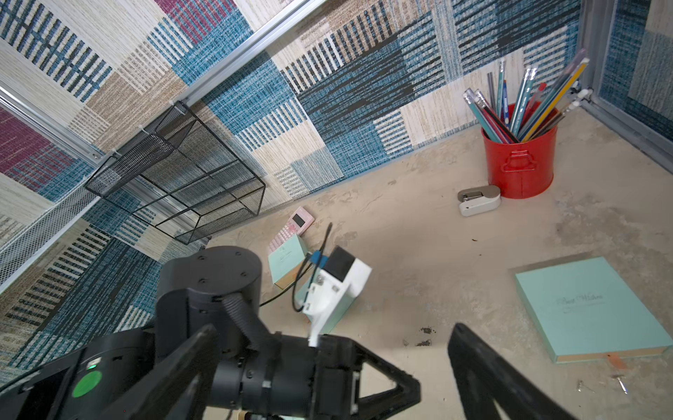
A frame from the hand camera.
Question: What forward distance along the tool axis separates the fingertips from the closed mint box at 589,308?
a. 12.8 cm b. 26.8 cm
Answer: a

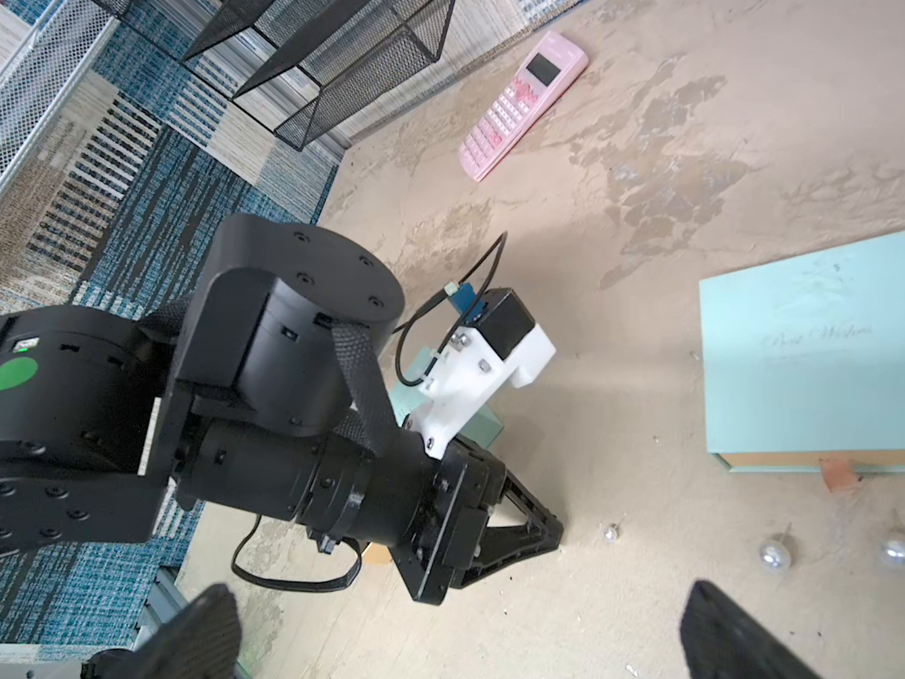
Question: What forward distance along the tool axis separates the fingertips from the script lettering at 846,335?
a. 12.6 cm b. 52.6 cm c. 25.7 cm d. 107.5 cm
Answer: a

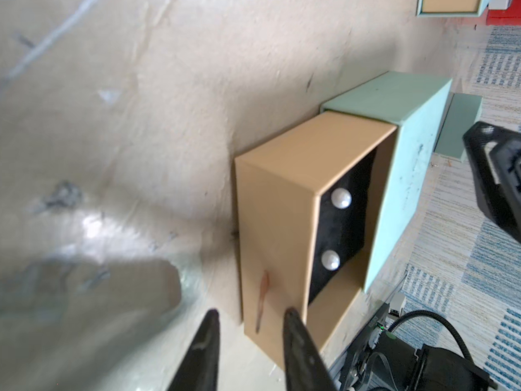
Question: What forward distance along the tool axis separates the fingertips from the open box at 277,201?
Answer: 0.6 cm

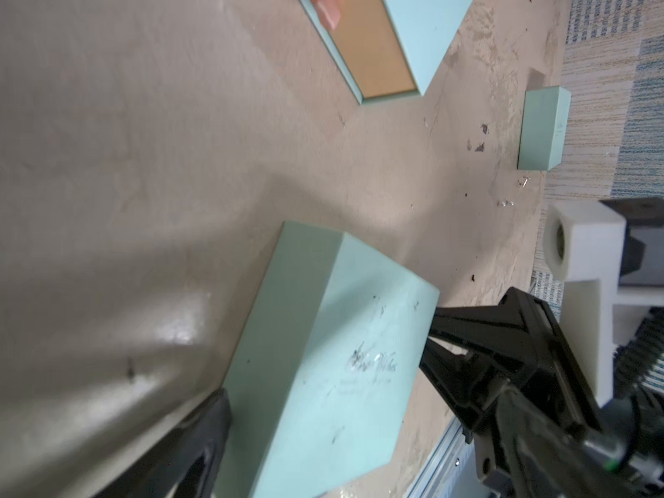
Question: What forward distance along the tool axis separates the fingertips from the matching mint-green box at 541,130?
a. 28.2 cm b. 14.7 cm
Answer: a

